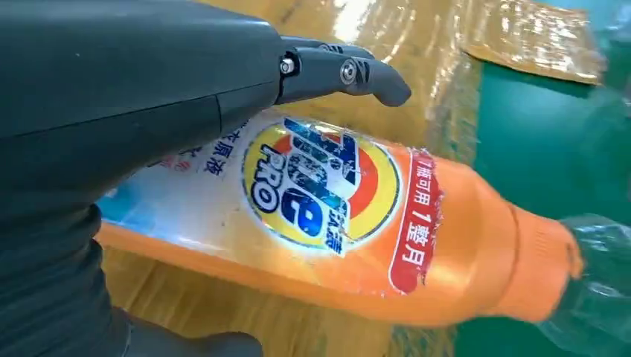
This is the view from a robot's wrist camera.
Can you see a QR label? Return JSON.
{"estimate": false}

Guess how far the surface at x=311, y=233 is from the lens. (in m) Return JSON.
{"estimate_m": 0.123}

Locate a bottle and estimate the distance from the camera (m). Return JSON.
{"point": [335, 224], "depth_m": 0.124}

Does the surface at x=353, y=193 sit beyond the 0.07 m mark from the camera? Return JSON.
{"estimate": true}

